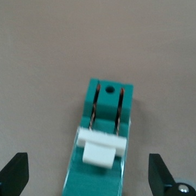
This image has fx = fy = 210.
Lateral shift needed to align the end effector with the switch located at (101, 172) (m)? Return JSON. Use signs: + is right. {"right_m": 0.010}
